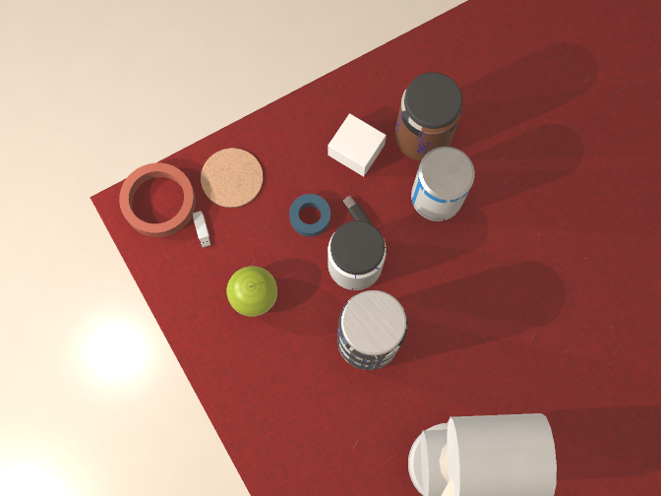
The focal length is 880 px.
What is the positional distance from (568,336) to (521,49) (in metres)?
0.434

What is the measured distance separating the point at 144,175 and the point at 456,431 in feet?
2.105

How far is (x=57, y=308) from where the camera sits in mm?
1911

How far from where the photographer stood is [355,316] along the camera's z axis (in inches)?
41.79

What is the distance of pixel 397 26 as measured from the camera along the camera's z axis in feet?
6.833

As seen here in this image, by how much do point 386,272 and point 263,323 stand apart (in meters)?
0.184

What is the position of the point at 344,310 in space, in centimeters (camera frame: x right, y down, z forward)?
(1.7, 7.6, 106.4)

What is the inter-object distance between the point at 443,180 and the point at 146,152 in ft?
3.392

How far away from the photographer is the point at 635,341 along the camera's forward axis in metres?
1.203

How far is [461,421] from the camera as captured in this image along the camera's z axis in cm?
80.0

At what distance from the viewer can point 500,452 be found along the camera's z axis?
30.48 inches

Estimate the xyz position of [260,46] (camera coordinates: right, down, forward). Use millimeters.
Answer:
(-164, -471, 2067)

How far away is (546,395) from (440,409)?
14.7 cm

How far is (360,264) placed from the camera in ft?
3.681

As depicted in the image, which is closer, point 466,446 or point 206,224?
point 466,446

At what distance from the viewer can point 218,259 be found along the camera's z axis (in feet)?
4.029

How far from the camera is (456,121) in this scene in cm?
115.8

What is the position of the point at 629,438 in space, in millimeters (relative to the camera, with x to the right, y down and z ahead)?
(402, 256, 1170)

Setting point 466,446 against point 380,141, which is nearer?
point 466,446

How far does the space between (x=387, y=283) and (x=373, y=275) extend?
0.258 ft
